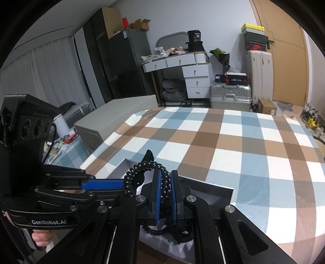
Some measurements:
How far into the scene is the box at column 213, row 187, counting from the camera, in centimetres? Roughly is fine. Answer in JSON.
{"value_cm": 14}
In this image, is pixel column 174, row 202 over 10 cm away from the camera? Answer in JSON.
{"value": false}
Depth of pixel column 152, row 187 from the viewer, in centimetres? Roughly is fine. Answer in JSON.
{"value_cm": 9}
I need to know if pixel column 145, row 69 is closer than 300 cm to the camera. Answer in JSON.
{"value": true}
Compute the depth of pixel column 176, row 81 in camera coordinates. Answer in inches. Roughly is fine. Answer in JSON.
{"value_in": 71}
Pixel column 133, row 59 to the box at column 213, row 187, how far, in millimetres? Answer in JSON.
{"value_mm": 2002}
